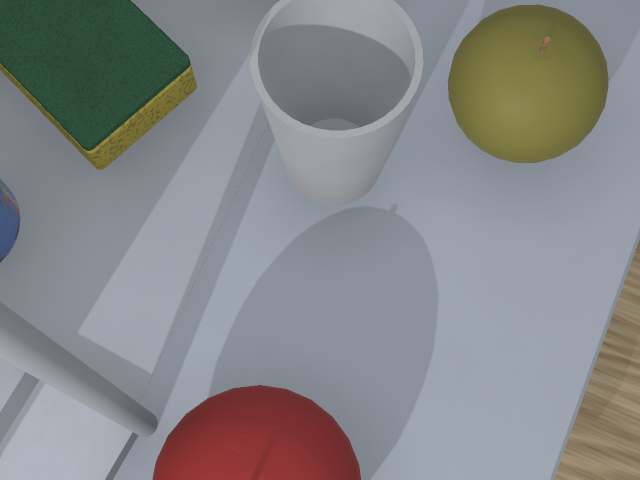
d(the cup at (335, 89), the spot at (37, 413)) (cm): 19.3
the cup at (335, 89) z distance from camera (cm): 45.3
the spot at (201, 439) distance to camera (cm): 37.0
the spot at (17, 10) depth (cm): 46.4
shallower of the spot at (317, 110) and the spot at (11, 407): spot at (11, 407)
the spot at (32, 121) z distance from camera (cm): 48.2
